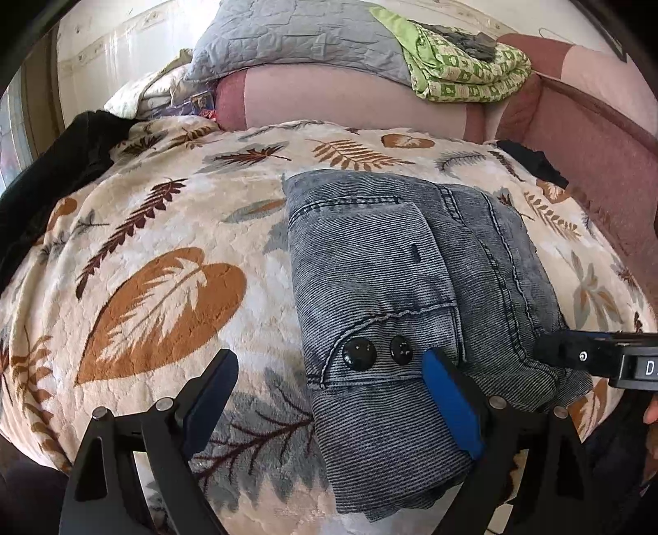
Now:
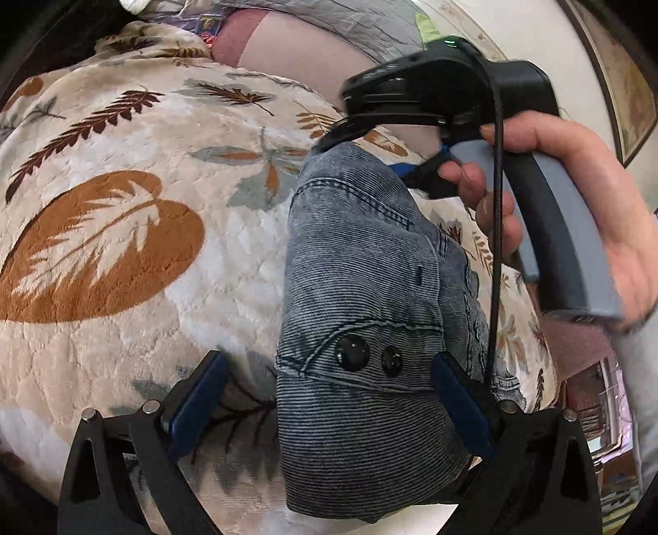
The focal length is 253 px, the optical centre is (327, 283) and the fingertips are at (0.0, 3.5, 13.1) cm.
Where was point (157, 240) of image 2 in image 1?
[207, 297]
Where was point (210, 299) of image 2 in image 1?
[257, 333]
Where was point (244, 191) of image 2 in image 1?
[277, 235]
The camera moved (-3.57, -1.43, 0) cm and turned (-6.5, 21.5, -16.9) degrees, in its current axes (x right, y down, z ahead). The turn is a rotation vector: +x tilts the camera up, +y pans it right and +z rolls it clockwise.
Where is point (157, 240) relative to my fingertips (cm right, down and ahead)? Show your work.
Same point in image 1: (207, 297)
Lens distortion: too large to triangulate
Depth by eye ≈ 11.6 cm
Right of the camera ≈ -9.4 cm
Down from the camera ≈ -2.4 cm
Offset = (right, down, depth) - fingertips = (-9.4, -2.4, 11.6) - (0.0, 3.5, 13.1) = (-9.4, -5.9, -1.5) cm
Would closing now pinch that exact spot? no
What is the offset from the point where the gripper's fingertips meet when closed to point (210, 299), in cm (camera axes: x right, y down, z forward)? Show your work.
Same point in image 1: (257, 333)
Lens distortion: small
Corrected for the turn = (257, 333) rotated by (6.5, -21.5, 16.9) degrees = (129, 268)
Disparity in x = 129 - 210 = -81 px
Pixels from centre = 129 - 327 = -198 px
Depth = (focal length * move right - pixels from centre * move ahead) / disparity = (253 * (-3.57) - (-198) * 0) / (-81) = (-903.21 - 0) / (-81) = -903.21 / (-81) = 11.2 cm
Right of the camera ≈ -5.7 cm
Down from the camera ≈ 0.8 cm
Offset = (right, down, depth) - fingertips = (-5.7, 0.8, 11.2) - (0.0, 3.5, 13.1) = (-5.7, -2.7, -1.9) cm
Would closing now pinch that exact spot? no
